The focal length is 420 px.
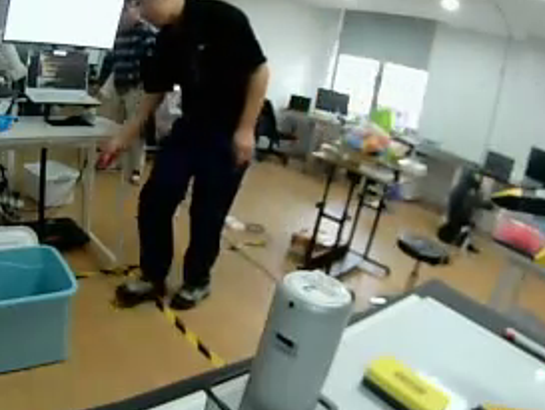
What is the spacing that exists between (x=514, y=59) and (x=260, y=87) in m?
3.945

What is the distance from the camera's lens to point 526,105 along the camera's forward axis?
13.129 feet

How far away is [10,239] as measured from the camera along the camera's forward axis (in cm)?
148.6

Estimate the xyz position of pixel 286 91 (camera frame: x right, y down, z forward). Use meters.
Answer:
(0.213, -1.592, 5.777)

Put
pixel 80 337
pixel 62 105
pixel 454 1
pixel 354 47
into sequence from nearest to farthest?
pixel 80 337 < pixel 62 105 < pixel 454 1 < pixel 354 47

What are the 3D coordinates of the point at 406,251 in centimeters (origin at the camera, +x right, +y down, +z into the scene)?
(73.3, 24.2, 222.3)

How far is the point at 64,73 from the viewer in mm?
1983

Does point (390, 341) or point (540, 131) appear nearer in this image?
point (390, 341)

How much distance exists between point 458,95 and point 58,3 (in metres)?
4.297

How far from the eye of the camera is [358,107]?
5420mm

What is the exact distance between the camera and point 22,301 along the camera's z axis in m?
1.171

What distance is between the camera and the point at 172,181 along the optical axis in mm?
1715

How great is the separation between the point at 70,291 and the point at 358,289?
70.73 inches

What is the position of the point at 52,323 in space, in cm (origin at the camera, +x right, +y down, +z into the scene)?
(-75.8, 40.6, 128.5)

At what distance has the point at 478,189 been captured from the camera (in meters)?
4.109

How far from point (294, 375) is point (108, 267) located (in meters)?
2.097

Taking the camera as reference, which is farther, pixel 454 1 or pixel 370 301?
pixel 454 1

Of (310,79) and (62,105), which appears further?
(310,79)

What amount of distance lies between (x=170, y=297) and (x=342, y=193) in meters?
2.832

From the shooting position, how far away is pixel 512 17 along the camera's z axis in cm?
367.3

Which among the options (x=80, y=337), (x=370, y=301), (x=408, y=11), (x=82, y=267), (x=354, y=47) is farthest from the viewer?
(x=354, y=47)

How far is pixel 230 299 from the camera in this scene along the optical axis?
213.5 centimetres

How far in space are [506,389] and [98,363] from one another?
4.599 feet
